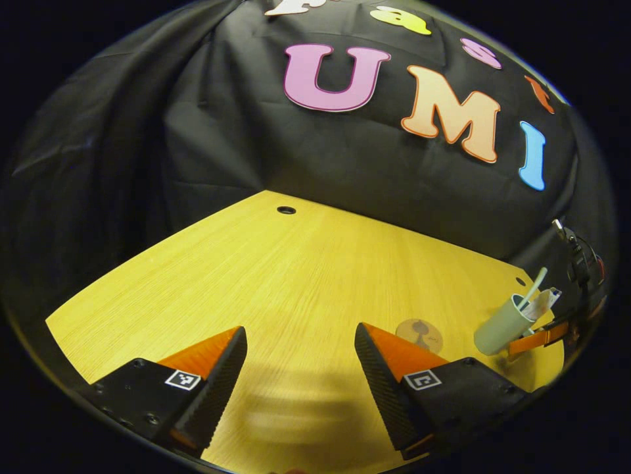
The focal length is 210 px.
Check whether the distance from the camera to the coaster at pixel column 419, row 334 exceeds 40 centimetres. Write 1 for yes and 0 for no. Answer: 0
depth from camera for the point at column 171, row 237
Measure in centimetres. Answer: 32.1 centimetres.
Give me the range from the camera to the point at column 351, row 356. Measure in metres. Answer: 0.198 metres.
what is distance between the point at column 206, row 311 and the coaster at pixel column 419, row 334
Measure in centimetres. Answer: 28.3 centimetres.
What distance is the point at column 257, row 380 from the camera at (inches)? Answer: 5.9 inches.
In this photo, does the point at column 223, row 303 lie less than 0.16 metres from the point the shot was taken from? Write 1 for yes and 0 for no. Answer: 0
